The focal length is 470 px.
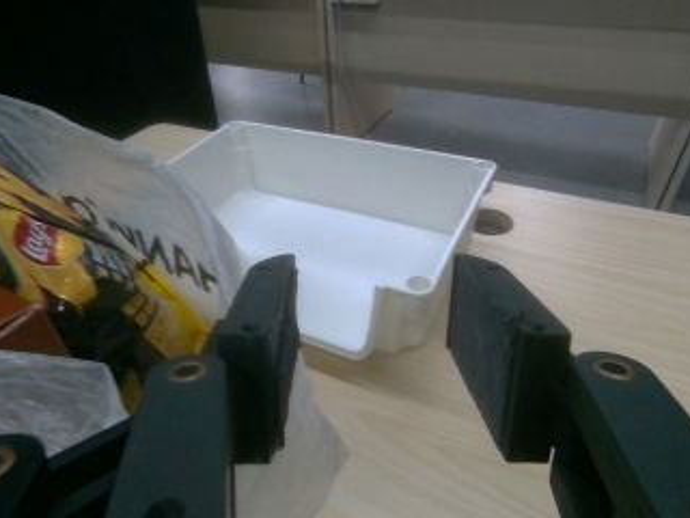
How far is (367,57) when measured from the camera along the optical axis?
1714 millimetres

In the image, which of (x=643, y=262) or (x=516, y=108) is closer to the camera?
(x=643, y=262)

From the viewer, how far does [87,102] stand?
1397 millimetres

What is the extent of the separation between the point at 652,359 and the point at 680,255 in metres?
0.143

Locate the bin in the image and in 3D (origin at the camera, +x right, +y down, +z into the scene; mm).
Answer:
(339,216), at (-6, -45, 507)

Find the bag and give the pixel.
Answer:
(123,203)

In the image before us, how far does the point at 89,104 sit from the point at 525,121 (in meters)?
1.810

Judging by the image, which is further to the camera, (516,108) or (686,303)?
(516,108)

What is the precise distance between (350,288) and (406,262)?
6.3cm

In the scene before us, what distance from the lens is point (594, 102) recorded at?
149.0 centimetres

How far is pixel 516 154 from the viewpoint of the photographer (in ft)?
6.435

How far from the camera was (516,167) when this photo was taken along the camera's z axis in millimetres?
1878

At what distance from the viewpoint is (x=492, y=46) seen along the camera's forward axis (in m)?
1.520

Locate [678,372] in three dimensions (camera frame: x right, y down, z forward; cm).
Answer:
(23.6, 8.0, 33.6)

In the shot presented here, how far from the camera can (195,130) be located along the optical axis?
711 millimetres

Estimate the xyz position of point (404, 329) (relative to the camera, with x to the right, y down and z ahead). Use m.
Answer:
(0.042, 0.050, 0.337)

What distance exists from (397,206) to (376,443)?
0.252 metres

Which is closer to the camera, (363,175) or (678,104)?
(363,175)

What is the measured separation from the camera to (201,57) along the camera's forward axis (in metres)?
1.389
